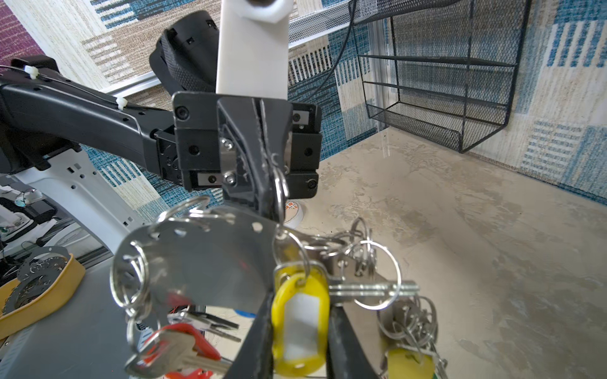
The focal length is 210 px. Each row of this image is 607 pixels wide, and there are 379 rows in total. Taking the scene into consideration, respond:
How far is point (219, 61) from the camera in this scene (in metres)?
0.137

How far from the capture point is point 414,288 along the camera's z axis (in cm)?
9.5

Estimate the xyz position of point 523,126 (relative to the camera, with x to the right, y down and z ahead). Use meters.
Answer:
(0.462, -0.118, 0.440)

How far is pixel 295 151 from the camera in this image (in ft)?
0.537

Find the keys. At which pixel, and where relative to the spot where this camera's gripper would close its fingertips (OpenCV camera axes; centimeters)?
(300, 324), offset (0.1, -0.4, -1.8)

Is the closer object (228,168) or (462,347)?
(228,168)

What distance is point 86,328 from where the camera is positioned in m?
0.493

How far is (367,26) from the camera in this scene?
0.677 meters

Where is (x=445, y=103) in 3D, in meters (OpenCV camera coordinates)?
(0.389, -0.209, 0.570)

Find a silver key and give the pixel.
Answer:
(370, 288)

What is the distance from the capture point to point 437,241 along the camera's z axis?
1.293 ft

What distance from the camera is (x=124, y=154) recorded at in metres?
0.249

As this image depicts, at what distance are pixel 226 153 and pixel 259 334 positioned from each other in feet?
0.322

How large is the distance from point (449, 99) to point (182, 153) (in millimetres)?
653

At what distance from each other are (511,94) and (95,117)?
66.8 centimetres

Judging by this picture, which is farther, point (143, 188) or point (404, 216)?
point (143, 188)

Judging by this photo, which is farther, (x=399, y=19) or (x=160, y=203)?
(x=160, y=203)

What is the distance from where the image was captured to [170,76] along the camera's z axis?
0.199 meters

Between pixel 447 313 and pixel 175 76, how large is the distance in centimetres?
43.4

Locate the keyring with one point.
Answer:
[203, 262]
